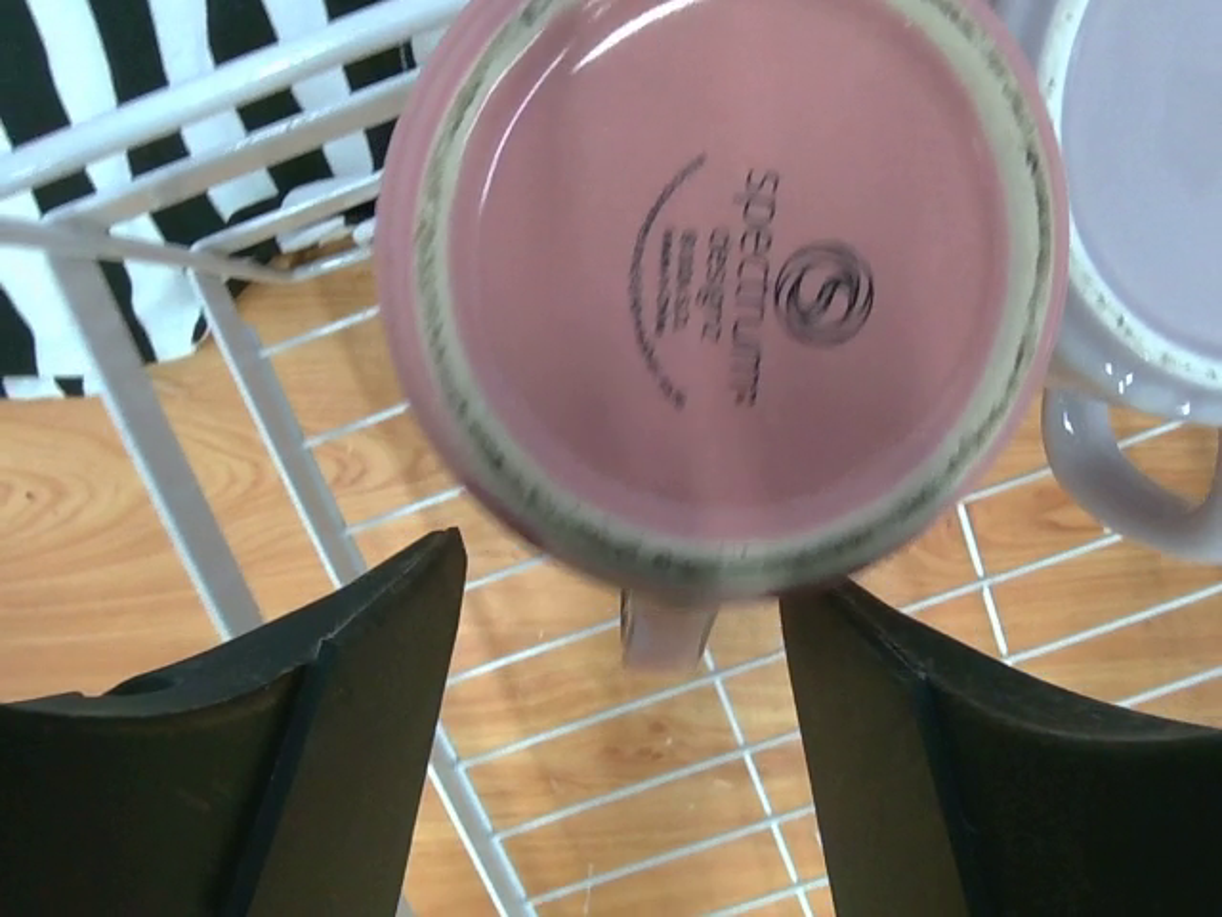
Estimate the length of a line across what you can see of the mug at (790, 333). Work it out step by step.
Real size ≈ 7.9 cm
Endpoints: (388, 333), (1054, 333)
Apparent size = 1054 - 388 = 666 px
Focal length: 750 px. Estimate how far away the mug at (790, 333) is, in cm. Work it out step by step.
Distance from the camera = focal length * real size / apparent size = 750 * 7.9 / 666 = 8.9 cm
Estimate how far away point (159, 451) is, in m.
0.146
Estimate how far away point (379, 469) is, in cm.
25.2
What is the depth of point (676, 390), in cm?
8.7
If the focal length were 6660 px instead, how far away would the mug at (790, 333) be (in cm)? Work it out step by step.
Distance from the camera = focal length * real size / apparent size = 6660 * 7.9 / 666 = 79.0 cm
